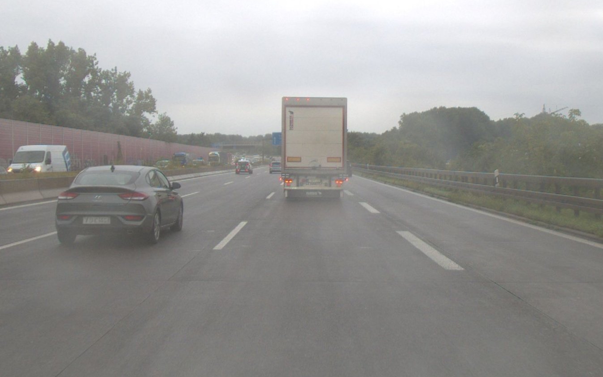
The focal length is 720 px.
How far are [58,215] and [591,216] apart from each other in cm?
1234

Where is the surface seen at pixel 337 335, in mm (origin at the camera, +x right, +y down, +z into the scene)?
(330, 1259, 6569)

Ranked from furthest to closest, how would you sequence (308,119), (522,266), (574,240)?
(308,119), (574,240), (522,266)

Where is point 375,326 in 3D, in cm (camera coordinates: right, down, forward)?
(71, 126, 695)

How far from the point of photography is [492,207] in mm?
23778

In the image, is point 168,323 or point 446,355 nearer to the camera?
point 446,355

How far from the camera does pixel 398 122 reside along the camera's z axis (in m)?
27.4

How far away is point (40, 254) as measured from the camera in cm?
1166

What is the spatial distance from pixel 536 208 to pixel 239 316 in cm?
1502

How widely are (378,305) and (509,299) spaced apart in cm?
159

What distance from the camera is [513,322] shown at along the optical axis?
7.02 meters

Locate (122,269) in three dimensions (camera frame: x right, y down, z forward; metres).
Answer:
(-2.68, 1.15, 10.96)

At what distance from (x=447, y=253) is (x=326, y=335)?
6229 millimetres

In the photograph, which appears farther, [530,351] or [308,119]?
[308,119]

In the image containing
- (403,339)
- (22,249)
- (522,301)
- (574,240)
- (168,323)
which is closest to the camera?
(403,339)

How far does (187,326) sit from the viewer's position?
6963 millimetres

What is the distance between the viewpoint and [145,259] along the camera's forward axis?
11547 mm

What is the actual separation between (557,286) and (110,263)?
654 cm

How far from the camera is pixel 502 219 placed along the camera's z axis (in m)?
19.6

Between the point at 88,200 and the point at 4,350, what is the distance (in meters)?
5.57

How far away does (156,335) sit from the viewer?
21.6ft

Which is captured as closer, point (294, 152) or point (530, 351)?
point (530, 351)

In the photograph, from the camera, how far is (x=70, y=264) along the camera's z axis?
443 inches
